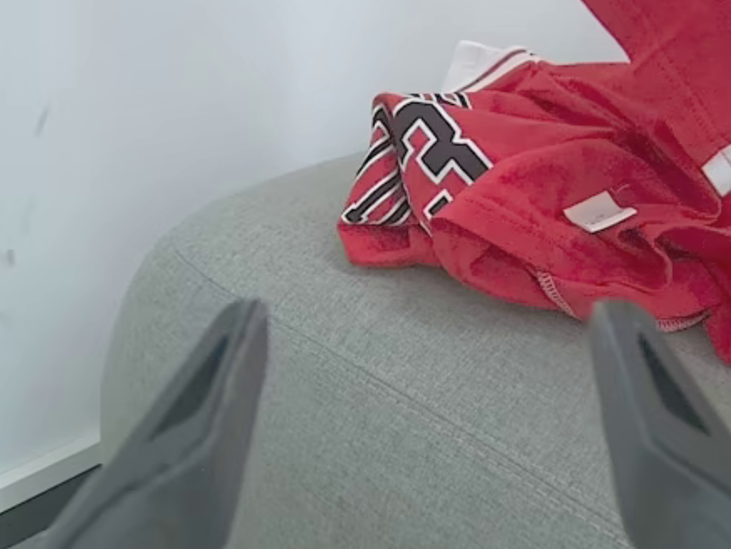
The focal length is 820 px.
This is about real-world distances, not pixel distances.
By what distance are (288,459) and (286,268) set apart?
10.6cm

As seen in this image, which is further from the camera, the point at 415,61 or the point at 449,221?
the point at 415,61

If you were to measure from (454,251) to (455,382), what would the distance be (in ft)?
0.21

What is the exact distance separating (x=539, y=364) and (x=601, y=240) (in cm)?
6.7

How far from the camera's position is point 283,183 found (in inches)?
21.63

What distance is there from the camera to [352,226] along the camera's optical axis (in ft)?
1.47

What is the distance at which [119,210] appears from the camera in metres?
0.65

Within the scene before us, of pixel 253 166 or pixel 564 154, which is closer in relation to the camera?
pixel 564 154

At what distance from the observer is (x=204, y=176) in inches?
27.37

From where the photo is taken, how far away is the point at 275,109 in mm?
725

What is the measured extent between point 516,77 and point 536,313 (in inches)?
5.91

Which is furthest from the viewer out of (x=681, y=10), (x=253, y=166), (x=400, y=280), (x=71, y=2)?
(x=253, y=166)

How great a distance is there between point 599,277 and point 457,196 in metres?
0.08

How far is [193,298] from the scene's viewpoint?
468mm

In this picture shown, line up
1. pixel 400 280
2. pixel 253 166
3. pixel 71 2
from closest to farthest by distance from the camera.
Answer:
pixel 400 280, pixel 71 2, pixel 253 166

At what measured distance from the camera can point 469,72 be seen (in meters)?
0.50

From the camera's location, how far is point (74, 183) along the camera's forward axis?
0.60 meters

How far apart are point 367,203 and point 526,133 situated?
92mm

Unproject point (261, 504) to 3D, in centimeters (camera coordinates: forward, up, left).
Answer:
(43.2, -12.2, 5.4)

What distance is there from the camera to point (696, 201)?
39.6 cm

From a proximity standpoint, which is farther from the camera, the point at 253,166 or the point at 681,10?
the point at 253,166

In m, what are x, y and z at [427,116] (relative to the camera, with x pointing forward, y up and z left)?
(0.420, 0.082, -0.033)

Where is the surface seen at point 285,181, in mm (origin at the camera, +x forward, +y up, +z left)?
(549, 63, 52)
